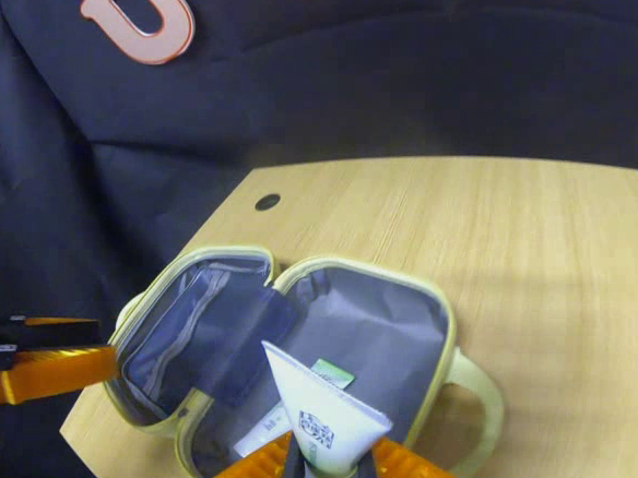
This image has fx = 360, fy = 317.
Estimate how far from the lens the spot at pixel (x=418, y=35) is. About 39.9 centimeters
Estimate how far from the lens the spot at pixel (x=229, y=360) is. About 35.5 centimeters
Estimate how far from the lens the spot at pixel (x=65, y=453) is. About 67.4 centimeters
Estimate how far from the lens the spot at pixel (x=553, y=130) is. About 43.5 centimeters
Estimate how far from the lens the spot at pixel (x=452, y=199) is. About 54.0 centimeters
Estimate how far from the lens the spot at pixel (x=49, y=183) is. About 69.3 centimeters
